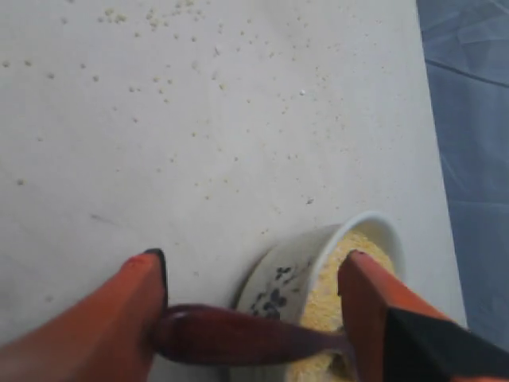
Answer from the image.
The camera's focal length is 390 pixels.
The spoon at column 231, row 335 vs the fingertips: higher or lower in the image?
lower
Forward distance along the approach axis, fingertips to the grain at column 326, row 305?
around 39mm
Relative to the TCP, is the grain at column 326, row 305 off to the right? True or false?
true
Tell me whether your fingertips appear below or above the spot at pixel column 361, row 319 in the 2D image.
above
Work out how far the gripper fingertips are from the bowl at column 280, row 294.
around 39mm
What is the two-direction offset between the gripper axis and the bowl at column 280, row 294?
right by 9mm / down by 27mm
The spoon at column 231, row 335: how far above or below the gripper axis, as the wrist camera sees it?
down by 4mm
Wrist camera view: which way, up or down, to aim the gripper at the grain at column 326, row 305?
down
